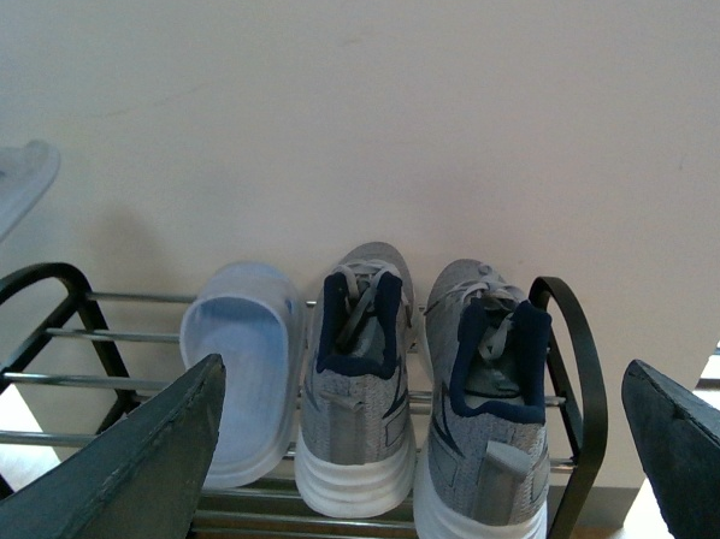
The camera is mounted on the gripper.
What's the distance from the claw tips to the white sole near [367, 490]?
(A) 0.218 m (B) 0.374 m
(A) 0.218 m
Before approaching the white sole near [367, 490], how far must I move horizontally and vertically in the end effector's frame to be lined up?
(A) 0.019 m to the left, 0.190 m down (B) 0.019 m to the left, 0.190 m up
(A) 0.019 m to the left, 0.190 m down
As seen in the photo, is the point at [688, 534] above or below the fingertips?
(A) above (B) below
(B) below
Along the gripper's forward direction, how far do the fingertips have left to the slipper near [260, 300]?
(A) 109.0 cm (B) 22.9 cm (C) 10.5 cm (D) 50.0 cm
(B) 22.9 cm
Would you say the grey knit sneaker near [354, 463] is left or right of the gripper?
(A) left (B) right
(A) left
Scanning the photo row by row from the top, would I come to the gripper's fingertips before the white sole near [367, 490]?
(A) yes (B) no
(A) yes
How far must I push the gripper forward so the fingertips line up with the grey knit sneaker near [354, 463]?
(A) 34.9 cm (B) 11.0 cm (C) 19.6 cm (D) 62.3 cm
(B) 11.0 cm
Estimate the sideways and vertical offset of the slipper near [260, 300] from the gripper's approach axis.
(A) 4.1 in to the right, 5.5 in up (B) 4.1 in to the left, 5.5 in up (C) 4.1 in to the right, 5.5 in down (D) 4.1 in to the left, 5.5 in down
(D) 4.1 in to the left, 5.5 in down
